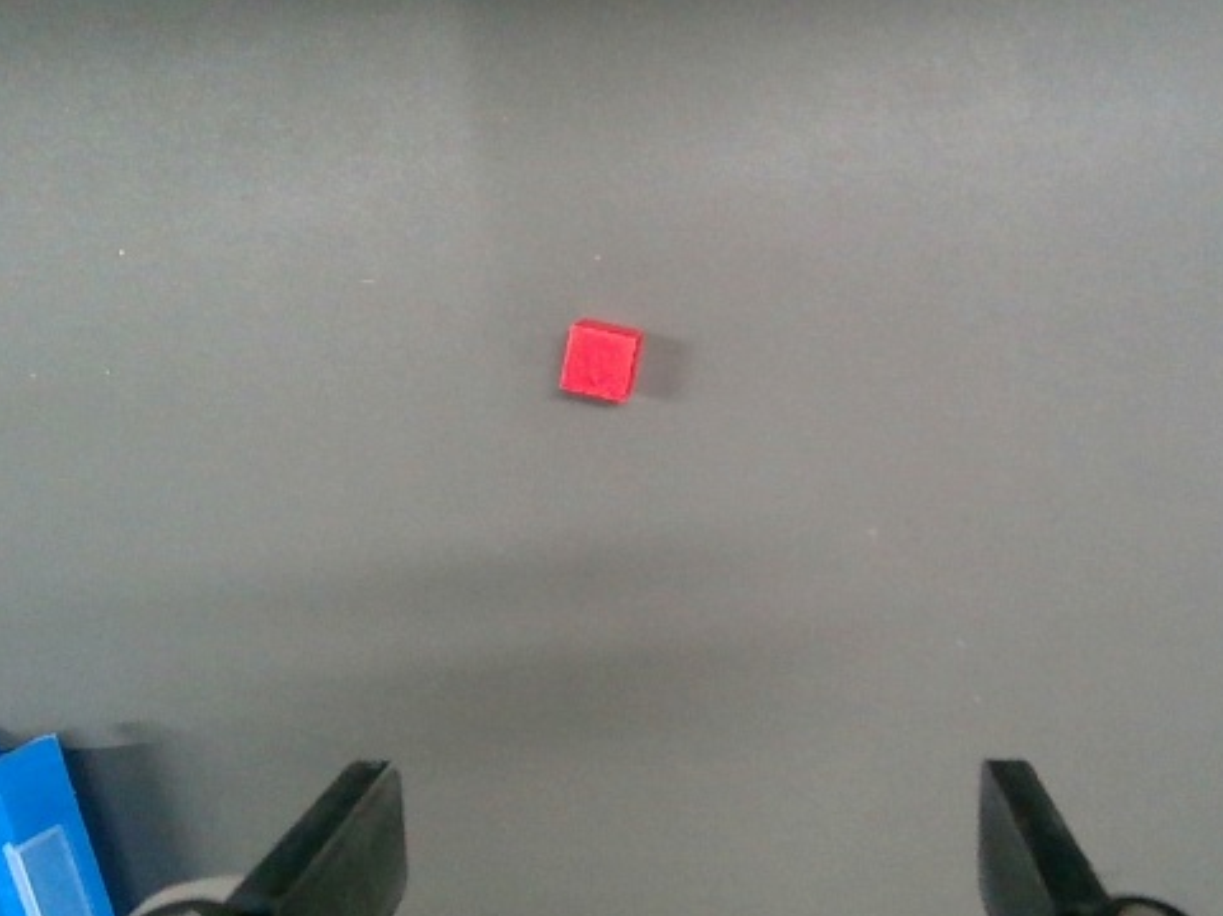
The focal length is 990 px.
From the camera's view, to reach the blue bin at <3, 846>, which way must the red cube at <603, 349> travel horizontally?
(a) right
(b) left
b
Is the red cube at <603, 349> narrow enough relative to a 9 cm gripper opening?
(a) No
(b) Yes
b
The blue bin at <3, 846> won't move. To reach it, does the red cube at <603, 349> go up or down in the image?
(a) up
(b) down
b
